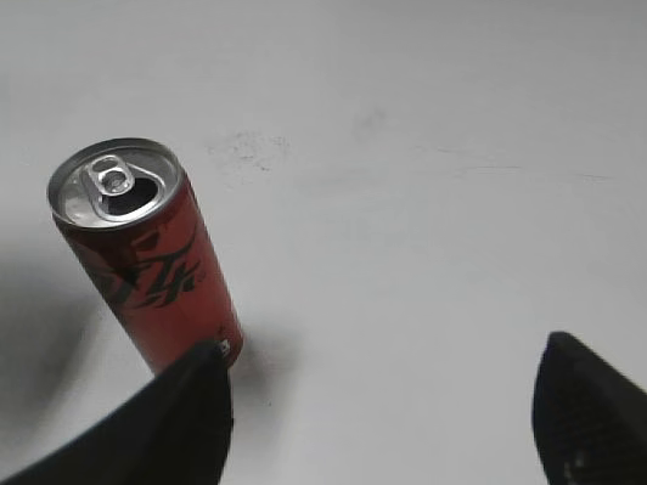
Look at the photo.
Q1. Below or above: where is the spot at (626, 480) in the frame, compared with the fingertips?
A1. below

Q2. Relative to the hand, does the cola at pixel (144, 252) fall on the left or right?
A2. left

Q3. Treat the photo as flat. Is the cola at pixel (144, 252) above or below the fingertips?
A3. above

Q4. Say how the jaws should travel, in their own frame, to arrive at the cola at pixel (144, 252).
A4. left: 3.7 inches, down: 0.9 inches, forward: 4.7 inches

